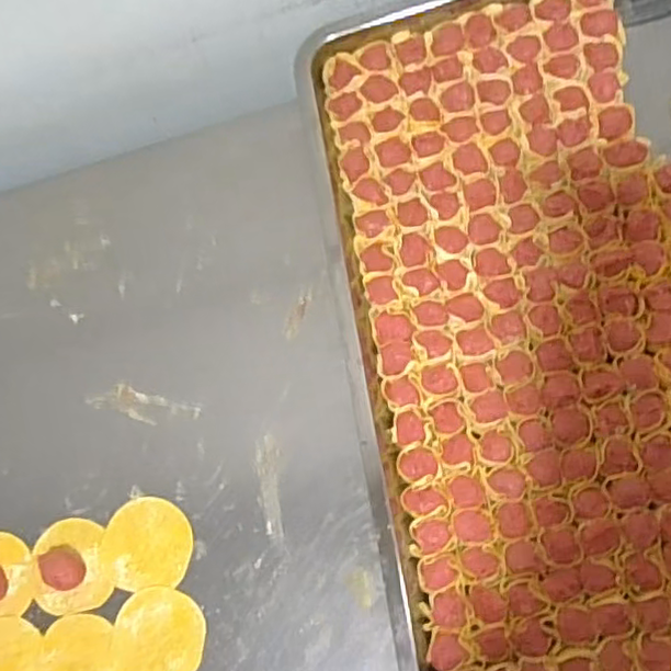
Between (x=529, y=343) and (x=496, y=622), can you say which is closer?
(x=496, y=622)

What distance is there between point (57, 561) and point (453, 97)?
20.07 inches

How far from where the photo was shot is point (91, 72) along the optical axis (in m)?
0.722

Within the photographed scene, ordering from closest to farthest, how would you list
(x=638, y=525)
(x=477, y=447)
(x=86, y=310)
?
(x=638, y=525) < (x=477, y=447) < (x=86, y=310)

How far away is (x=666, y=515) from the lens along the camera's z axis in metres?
0.447

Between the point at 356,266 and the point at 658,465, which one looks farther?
the point at 356,266

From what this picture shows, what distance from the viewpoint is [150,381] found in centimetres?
64.2

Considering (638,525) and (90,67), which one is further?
(90,67)

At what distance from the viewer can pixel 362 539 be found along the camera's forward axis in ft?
1.778

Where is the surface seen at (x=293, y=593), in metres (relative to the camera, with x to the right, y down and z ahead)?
(-0.034, 0.214, 0.546)

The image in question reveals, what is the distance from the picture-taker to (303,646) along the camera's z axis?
528mm

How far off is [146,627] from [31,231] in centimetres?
37.6

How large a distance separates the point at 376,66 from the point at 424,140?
0.081 meters

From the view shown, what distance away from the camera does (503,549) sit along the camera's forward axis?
475mm

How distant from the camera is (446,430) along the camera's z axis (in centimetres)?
51.7

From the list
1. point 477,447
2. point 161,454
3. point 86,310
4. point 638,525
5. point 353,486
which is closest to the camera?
point 638,525

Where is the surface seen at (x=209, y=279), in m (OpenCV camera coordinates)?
(-0.105, -0.042, 0.655)

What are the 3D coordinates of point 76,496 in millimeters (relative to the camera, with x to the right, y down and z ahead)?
(-224, 148, 632)

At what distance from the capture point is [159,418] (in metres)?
0.629

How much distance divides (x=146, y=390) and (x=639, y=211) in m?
0.440

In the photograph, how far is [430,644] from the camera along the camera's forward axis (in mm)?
471

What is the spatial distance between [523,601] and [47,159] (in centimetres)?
61.2

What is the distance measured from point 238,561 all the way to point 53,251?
0.339 m
